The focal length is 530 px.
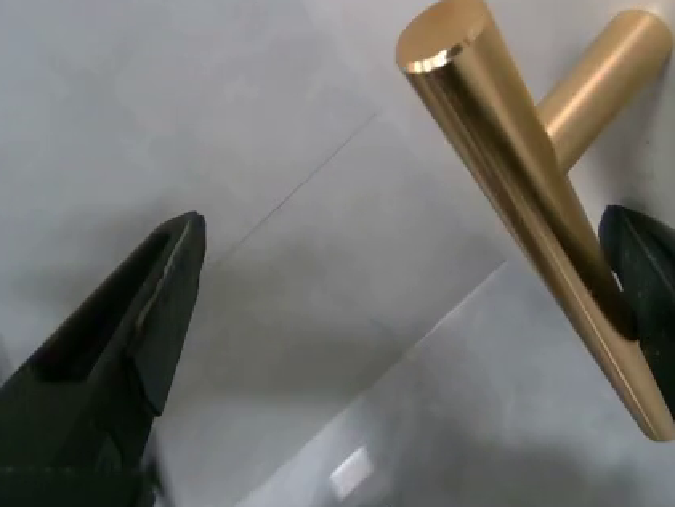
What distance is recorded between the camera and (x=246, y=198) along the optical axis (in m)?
0.613

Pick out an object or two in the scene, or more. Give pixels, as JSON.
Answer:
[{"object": "gold handle", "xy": [528, 191]}]

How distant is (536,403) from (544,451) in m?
0.065

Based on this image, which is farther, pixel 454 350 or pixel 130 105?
pixel 454 350

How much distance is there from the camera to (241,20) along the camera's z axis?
501 millimetres

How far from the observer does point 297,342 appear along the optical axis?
79.1cm

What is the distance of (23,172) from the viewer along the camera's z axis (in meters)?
0.515

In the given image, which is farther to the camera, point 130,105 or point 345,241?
point 345,241

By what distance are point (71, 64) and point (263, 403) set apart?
0.575 metres

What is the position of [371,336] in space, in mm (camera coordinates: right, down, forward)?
(55, 130, 832)

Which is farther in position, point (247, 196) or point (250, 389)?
point (250, 389)

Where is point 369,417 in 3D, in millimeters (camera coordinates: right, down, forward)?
(56, 279, 899)

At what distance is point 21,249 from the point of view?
0.569 m

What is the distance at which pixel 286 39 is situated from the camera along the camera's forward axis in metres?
0.526

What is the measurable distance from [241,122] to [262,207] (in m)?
0.110

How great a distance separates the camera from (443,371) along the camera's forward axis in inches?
33.10

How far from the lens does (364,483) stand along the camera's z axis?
0.848 meters

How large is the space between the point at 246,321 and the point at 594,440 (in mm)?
481
